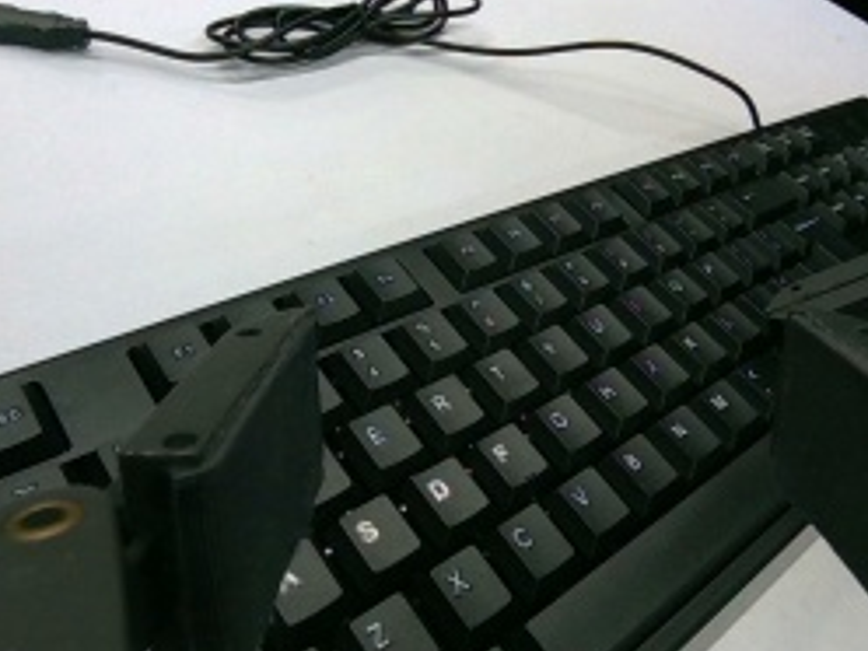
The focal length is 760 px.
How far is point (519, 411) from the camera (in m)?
0.195
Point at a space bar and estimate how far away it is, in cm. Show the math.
Location: (607, 614)
Opposite edges: (631, 543), (681, 601)
Size in the image = √((681 − 631)² + (601 − 543)²) = 77 px
Physical size ≈ 1.6 cm
Depth = focal length × physical size / size in the image = 760 × 1.6 / 77 = 15.8 cm
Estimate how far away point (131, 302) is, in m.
0.199
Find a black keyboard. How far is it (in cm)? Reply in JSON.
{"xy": [554, 512], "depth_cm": 17.8}
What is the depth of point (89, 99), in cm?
25.5
